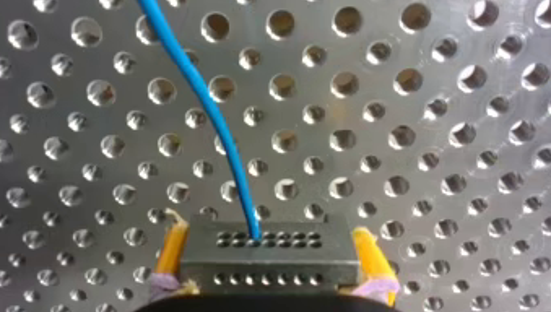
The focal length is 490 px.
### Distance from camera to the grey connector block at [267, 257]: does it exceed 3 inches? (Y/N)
Y

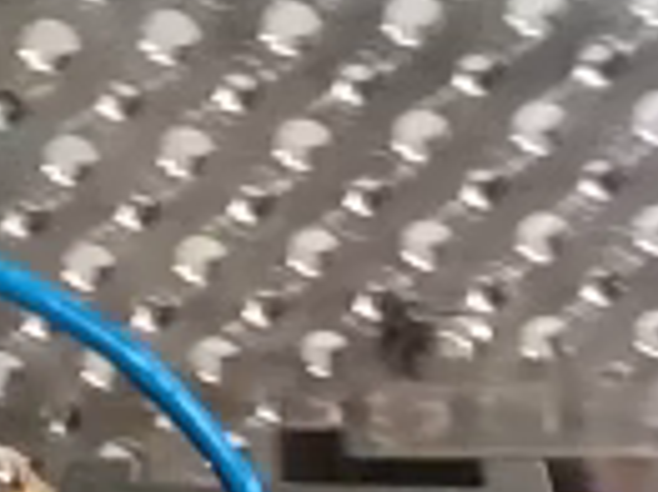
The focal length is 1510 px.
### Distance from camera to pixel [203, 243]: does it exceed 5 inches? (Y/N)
Y

